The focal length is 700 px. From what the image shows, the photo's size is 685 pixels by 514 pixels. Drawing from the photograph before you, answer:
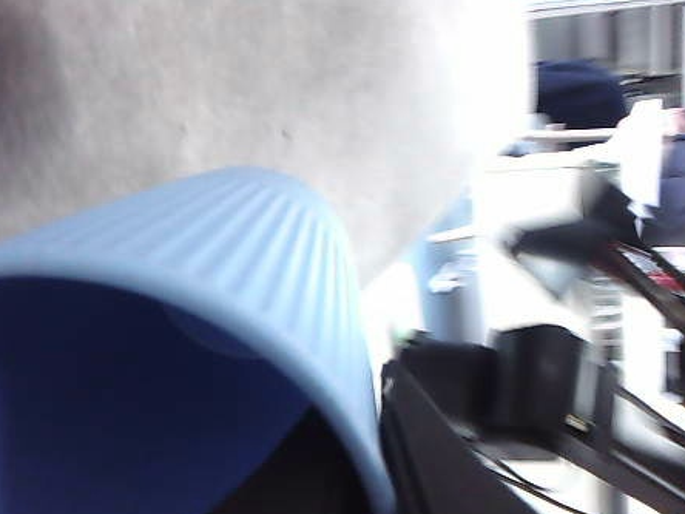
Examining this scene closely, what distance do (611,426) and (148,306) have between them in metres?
0.313

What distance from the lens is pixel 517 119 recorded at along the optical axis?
758mm

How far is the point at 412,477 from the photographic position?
8.6 centimetres

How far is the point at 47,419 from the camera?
0.462ft

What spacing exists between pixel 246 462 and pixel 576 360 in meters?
0.323

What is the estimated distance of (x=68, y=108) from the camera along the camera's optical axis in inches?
10.06

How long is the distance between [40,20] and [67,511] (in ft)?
0.578

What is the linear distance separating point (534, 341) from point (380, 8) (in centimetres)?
24.3

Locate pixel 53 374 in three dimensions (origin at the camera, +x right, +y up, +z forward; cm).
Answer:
(-5.8, -2.3, 14.5)

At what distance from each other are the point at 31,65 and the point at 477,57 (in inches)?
18.49

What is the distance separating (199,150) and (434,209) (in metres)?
0.284

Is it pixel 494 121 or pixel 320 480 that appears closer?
pixel 320 480

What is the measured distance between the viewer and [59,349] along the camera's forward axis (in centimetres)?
14.7

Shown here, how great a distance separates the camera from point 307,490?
8.4 cm

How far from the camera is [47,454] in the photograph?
13.8cm

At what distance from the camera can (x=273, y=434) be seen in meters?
0.164

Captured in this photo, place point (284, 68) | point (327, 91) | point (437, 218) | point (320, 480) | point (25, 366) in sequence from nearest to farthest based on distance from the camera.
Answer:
point (320, 480) → point (25, 366) → point (284, 68) → point (327, 91) → point (437, 218)

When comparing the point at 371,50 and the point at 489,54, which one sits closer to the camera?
the point at 371,50

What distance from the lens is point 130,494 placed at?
145mm

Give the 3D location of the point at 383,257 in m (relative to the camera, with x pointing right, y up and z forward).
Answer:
(0.028, 0.000, 0.486)

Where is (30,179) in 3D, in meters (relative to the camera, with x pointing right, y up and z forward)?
(-0.107, 0.027, 0.245)

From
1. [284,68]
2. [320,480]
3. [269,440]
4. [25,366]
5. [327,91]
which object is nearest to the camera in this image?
[320,480]

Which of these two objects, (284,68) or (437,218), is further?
(437,218)
